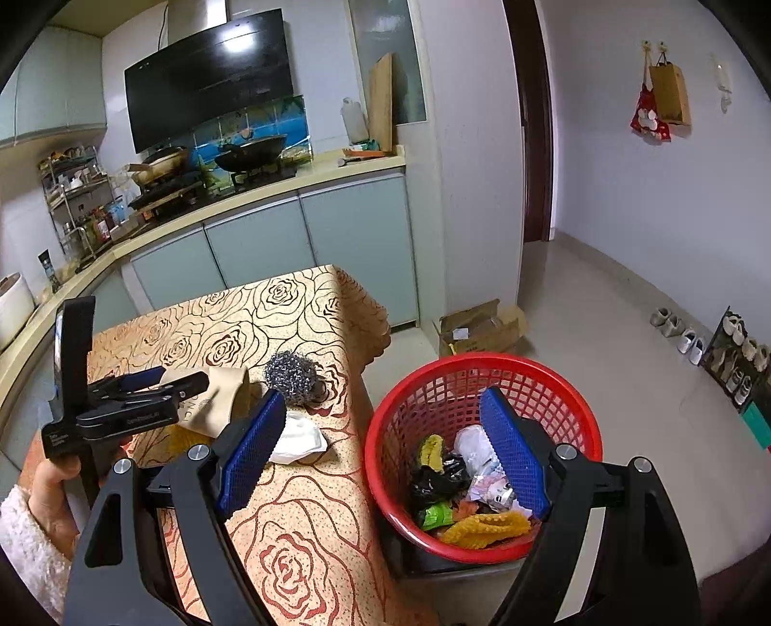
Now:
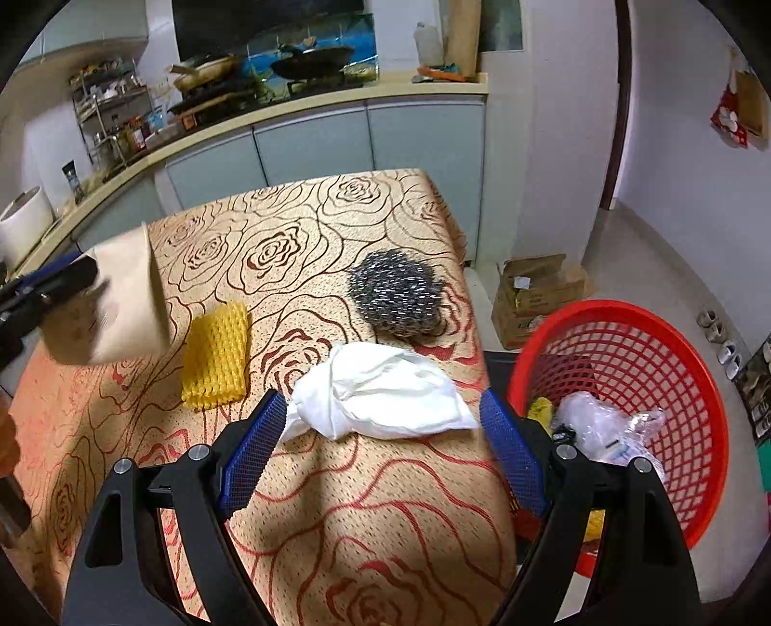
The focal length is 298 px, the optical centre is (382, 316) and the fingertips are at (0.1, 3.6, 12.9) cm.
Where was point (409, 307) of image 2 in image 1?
[294, 387]
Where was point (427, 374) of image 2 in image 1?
[303, 425]
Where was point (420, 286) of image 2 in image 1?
[298, 374]
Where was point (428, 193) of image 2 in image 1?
[333, 289]
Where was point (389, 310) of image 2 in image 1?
[284, 390]
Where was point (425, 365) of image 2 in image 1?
[302, 420]
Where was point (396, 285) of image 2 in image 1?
[286, 375]
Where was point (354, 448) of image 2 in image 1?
[272, 471]
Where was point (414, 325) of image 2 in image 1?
[300, 397]
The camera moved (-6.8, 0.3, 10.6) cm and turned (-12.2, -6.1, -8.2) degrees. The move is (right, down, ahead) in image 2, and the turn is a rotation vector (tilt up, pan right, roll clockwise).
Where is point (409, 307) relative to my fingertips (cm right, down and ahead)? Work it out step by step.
Match in image 1: (294, 387)
Lens distortion: too large to triangulate
Estimated depth ~ 15.6 cm
Right of the camera = (x - centre x) * depth / focal length = (409 - 382) * 15.6 / 298 = 1.4 cm
Down from the camera = (y - centre y) * depth / focal length = (307 - 316) * 15.6 / 298 = -0.5 cm
Offset = (right, down, depth) - fingertips = (1.4, -0.5, 15.6) - (0.1, 3.6, 12.9) = (1.3, -4.1, 2.7) cm
Between the fingers? no
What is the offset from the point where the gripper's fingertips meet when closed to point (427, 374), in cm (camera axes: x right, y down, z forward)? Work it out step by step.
Match in image 1: (303, 425)
Lens distortion: too large to triangulate
Estimated depth ~ 13.5 cm
Right of the camera = (x - centre x) * depth / focal length = (427 - 382) * 13.5 / 298 = 2.0 cm
Down from the camera = (y - centre y) * depth / focal length = (374 - 316) * 13.5 / 298 = 2.6 cm
Offset = (right, down, depth) - fingertips = (2.0, 2.6, 13.5) - (0.1, 3.6, 12.9) = (1.9, -1.0, 0.6) cm
Between the fingers? maybe
